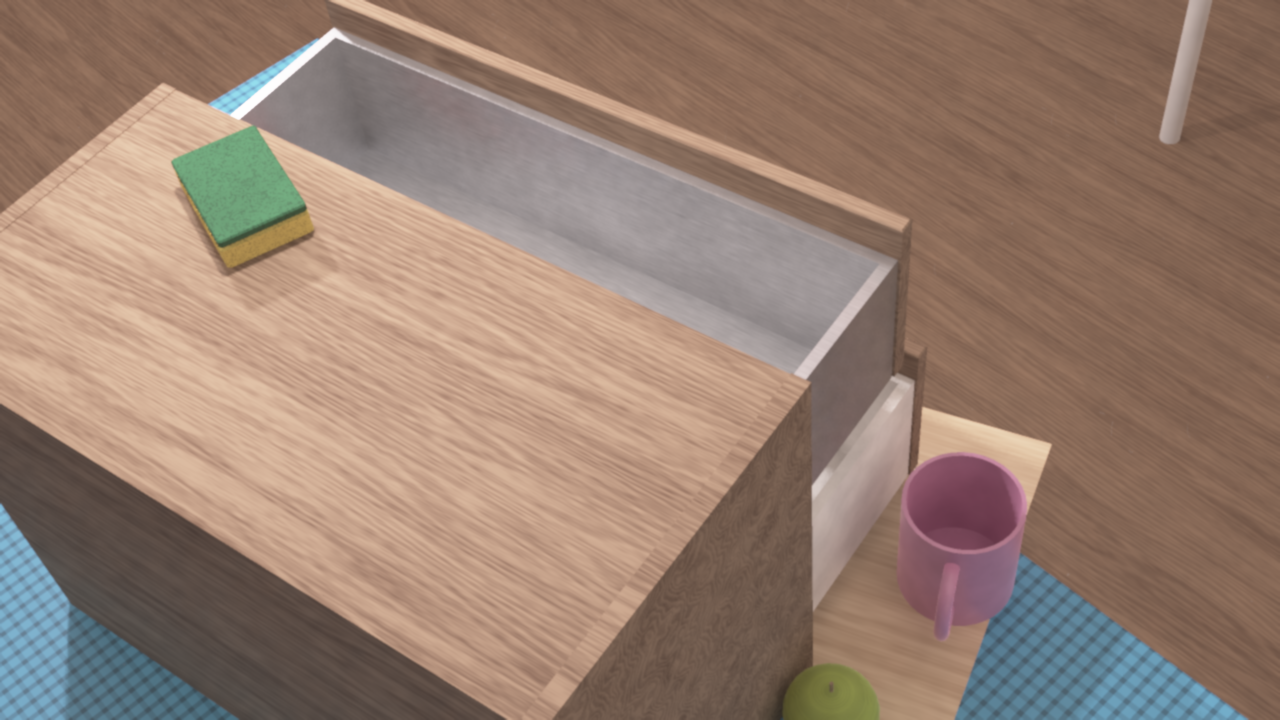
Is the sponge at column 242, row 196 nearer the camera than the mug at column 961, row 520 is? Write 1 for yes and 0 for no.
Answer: 1
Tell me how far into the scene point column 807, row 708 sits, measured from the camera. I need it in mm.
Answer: Around 1014mm.
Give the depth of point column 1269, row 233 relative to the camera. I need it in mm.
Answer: Around 2124mm.
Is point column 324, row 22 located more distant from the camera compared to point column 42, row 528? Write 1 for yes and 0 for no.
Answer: 1
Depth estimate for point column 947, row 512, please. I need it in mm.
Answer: Around 1136mm.
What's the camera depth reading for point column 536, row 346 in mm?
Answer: Around 880mm.
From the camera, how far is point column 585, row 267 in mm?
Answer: Around 1122mm.
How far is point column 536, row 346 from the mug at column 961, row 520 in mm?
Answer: Around 410mm.
